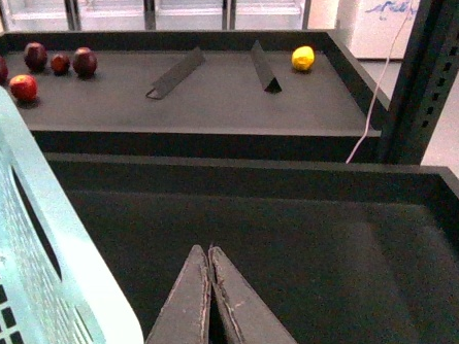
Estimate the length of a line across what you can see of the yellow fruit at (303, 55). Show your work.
Physical span: about 8.1 cm
Endpoints: (303, 45), (303, 71)
Apparent span = 71 - 45 = 26 px
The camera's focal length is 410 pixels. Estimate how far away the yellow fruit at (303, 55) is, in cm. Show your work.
Depth = focal length * physical span / apparent span = 410 * 8.1 / 26 = 127.7 cm
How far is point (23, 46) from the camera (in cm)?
146.8
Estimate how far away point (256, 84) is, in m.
1.174
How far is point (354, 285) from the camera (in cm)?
59.6
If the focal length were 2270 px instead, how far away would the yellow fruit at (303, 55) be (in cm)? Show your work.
Depth = focal length * physical span / apparent span = 2270 * 8.1 / 26 = 707.2 cm
